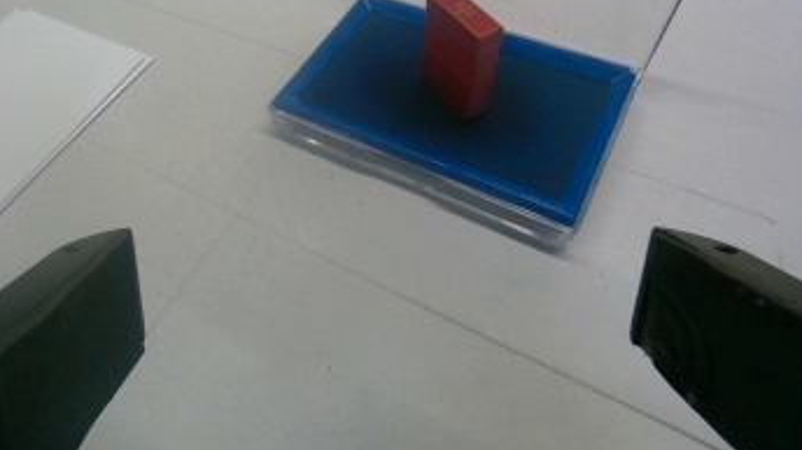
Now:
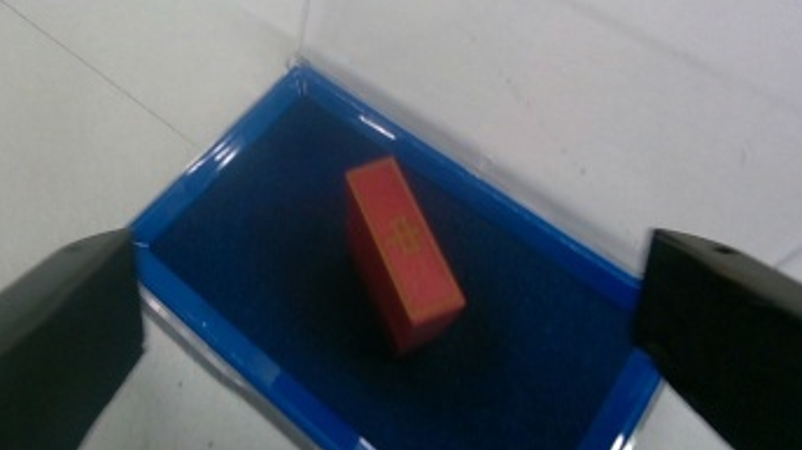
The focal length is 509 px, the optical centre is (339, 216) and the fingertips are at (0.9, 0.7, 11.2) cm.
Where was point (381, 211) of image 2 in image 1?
[450, 1]
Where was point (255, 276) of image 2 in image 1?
[371, 100]
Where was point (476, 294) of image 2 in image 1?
[505, 87]
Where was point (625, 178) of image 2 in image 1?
[583, 29]
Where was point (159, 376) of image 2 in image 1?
[318, 176]
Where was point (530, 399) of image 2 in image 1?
[552, 127]
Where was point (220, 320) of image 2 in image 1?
[358, 124]
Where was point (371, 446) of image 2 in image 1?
[466, 164]
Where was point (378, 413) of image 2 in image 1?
[465, 148]
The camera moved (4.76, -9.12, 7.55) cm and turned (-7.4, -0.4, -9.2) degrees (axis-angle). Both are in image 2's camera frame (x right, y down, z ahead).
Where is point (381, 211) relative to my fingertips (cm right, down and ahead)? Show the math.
Match in image 1: (450, 1)
Lens distortion: small
Corrected for the turn = (450, 1) rotated by (7.4, 0.4, 9.2) degrees = (502, -59)
Disparity in y = -59 - 211 = -270 px
Pixels from centre = -59 - 216 = -275 px
Depth = (focal length * move down - pixels from centre * move ahead) / disparity = (509 * (-9.12) - (-275) * 7.55) / (-270) = (-4642.08 - (-2076.25)) / (-270) = -2565.83 / (-270) = 9.5 cm
Right of the camera = (x - centre x) * depth / focal length = (381 - 339) * 9.5 / 509 = 0.8 cm
Down from the camera = (y - centre y) * depth / focal length = (211 - 216) * 9.5 / 509 = -0.1 cm
Offset = (right, down, depth) - fingertips = (0.8, -0.1, 9.5) - (0.9, 0.7, 11.2) = (-0.1, -0.8, -1.7) cm
Is that point where the fingertips would close? maybe
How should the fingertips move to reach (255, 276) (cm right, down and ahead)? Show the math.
Match in image 1: (371, 100)
Lens distortion: small
Corrected for the turn = (371, 100) rotated by (7.4, 0.4, 9.2) degrees = (400, 36)
Disparity in y = 36 - 276 = -240 px
Pixels from centre = 36 - 216 = -180 px
Depth = (focal length * move down - pixels from centre * move ahead) / disparity = (509 * (-9.12) - (-180) * 7.55) / (-240) = (-4642.08 - (-1359)) / (-240) = -3283.08 / (-240) = 13.7 cm
Right of the camera = (x - centre x) * depth / focal length = (255 - 339) * 13.7 / 509 = -2.3 cm
Down from the camera = (y - centre y) * depth / focal length = (276 - 216) * 13.7 / 509 = 1.6 cm
Offset = (right, down, depth) - fingertips = (-2.3, 1.6, 13.7) - (0.9, 0.7, 11.2) = (-3.2, 0.9, 2.5) cm
Is that point where the fingertips would close? no
